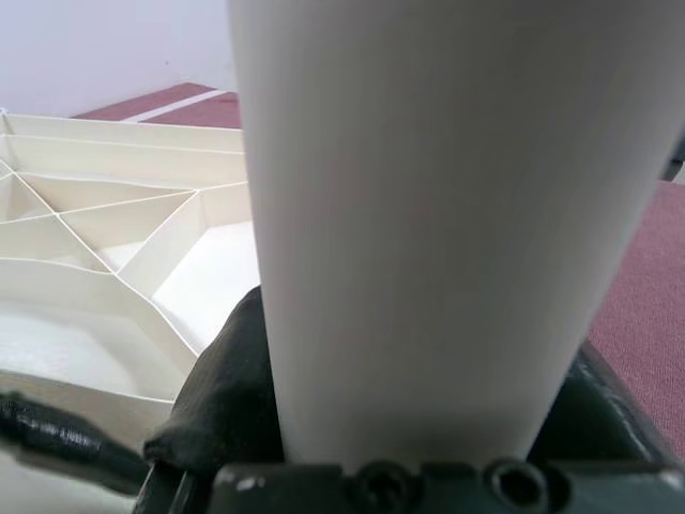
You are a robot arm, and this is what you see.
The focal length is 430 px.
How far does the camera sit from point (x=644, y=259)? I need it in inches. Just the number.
12.8
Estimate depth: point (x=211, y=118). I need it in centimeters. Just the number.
55.3
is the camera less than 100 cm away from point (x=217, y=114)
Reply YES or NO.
YES
